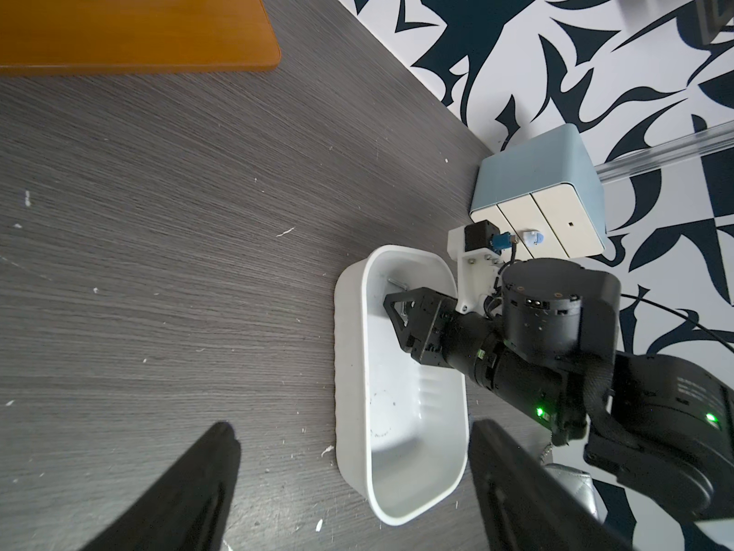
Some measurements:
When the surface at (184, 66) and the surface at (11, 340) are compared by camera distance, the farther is the surface at (184, 66).
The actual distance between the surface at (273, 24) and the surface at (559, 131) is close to 47cm.
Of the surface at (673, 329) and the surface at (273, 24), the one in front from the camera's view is the surface at (273, 24).
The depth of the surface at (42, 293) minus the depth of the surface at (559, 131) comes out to -35cm.
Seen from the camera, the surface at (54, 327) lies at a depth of 19cm.
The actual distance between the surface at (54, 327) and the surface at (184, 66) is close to 22cm.
